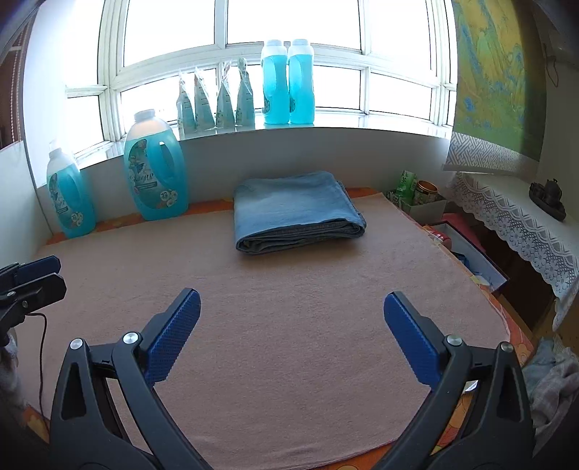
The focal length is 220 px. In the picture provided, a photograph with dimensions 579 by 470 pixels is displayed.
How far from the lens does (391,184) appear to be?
26.92 inches

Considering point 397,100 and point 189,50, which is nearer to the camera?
point 189,50

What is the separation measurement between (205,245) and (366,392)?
368 millimetres

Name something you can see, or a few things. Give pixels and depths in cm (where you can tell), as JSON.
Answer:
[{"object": "windowsill", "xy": [325, 124], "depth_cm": 57.2}, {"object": "pink felt mat", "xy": [274, 325], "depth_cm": 26.3}, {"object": "landscape scroll", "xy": [496, 79]}, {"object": "lace-edged cloth", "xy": [513, 220]}]

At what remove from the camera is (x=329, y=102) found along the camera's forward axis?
120.4 centimetres

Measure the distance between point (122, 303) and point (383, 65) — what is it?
1.751 metres

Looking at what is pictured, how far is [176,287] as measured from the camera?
0.315 m

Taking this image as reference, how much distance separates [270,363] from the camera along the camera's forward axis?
8.57 inches

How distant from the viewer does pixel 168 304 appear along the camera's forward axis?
28.4cm

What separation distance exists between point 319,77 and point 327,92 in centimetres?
10.9

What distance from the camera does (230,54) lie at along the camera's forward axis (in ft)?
2.717

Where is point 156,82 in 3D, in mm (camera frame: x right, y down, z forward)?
(-699, -773, 824)

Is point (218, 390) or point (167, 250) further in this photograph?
point (167, 250)

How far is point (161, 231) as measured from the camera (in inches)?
17.91

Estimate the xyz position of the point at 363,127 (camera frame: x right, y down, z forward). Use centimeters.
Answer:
(21.8, -29.2, 57.1)

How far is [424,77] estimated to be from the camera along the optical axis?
1.200m

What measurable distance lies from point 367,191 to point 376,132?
0.607 ft

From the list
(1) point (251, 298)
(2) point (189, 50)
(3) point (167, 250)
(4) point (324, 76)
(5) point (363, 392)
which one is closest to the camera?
(5) point (363, 392)
